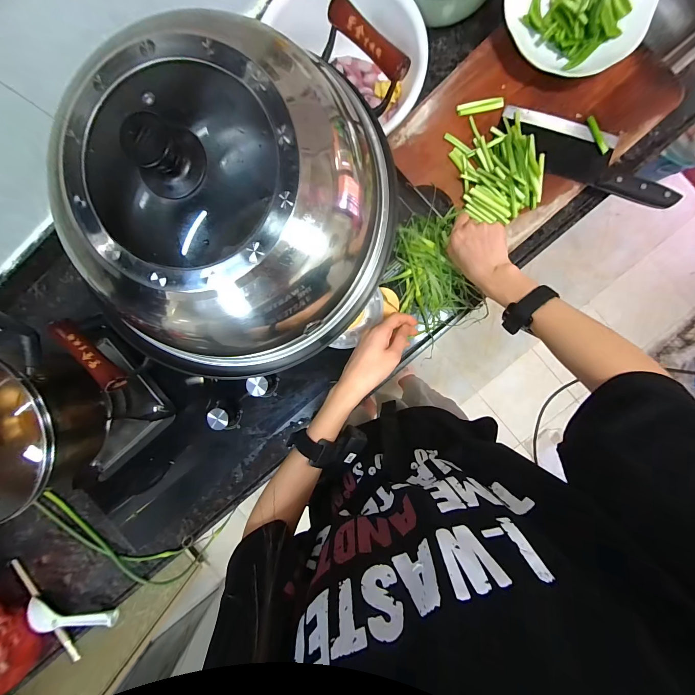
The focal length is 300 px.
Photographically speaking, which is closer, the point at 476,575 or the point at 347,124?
the point at 476,575

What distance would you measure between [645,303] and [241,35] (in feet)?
5.38

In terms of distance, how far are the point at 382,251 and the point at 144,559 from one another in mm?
740

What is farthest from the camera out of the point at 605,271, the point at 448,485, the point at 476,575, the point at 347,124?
the point at 605,271

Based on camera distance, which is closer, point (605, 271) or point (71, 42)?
point (71, 42)

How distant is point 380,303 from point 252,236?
227 mm

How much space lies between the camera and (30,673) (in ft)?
2.02

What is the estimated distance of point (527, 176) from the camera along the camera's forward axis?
46.8 cm

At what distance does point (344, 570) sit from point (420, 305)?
15.17 inches

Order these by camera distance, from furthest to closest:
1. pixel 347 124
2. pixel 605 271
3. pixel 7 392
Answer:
pixel 605 271, pixel 7 392, pixel 347 124

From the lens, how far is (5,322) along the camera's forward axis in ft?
1.21

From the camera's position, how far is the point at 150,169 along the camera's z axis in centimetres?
25.7

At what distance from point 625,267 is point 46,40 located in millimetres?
1710

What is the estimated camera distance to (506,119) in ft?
1.58

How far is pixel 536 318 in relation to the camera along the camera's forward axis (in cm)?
37.4

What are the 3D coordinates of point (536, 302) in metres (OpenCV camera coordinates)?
(0.235, -0.056, 0.377)

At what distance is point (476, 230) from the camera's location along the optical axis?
42.6 cm

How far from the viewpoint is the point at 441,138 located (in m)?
0.49

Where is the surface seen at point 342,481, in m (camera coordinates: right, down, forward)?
(-0.007, 0.195, 0.440)

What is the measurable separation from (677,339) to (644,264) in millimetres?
321

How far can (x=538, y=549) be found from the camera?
22.9 cm

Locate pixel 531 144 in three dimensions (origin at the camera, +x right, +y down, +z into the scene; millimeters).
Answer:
(285, -314, 469)
